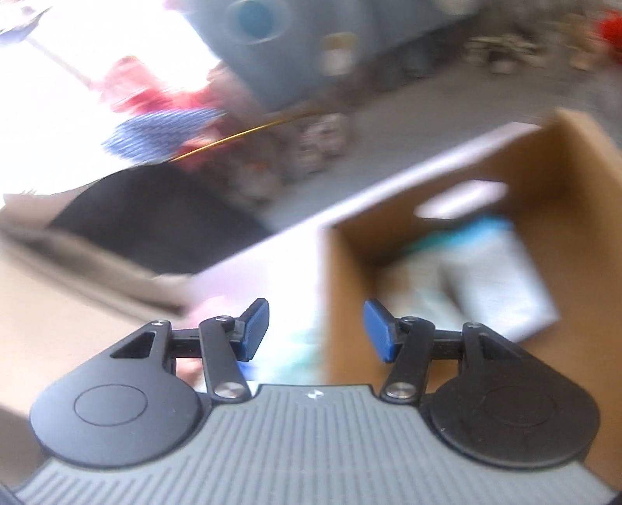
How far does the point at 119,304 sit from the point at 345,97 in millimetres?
1268

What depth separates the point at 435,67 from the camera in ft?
3.429

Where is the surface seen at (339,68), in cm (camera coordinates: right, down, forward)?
(9.5, -71.8, 107.3)

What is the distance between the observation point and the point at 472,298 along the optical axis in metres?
0.236

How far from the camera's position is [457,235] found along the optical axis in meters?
0.267

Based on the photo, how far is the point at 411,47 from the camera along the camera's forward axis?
99.8 cm

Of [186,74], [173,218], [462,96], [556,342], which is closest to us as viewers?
[556,342]

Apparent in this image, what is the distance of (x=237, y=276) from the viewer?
1.770 ft

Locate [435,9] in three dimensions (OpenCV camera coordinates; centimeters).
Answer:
(45.1, -87.5, 77.3)

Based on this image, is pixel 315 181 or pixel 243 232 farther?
pixel 315 181

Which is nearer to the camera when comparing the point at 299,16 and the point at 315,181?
the point at 299,16

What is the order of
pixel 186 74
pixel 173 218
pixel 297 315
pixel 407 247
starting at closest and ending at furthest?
1. pixel 407 247
2. pixel 297 315
3. pixel 173 218
4. pixel 186 74

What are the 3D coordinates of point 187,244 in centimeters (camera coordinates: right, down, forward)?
(-38.1, 1.8, 78.8)

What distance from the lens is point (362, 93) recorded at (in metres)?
1.259

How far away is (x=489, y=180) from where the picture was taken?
22.7 centimetres

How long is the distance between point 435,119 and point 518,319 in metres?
0.988

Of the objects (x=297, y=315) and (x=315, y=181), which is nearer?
(x=297, y=315)

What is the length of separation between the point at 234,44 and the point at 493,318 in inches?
49.41

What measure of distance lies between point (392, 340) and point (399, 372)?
0.020 m

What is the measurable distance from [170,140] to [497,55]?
1218 mm

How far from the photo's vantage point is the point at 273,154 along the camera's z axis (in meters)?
1.486

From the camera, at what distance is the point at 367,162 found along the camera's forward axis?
1.110m

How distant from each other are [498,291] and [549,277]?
0.060 meters
